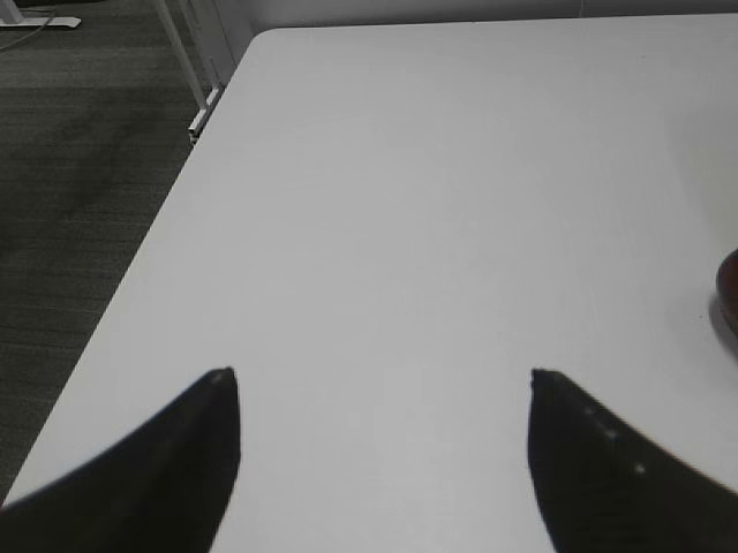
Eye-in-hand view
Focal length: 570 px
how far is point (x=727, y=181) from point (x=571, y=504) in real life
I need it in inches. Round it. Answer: Close to 17 inches.
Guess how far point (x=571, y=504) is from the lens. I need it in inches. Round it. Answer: 4 inches.
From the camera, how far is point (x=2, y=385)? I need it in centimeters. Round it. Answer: I'd say 124 centimeters.
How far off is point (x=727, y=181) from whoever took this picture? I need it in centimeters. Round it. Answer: Maybe 43 centimeters.
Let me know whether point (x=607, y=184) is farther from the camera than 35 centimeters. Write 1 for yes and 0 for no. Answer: 1
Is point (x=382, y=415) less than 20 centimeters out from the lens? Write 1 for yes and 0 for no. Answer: 0
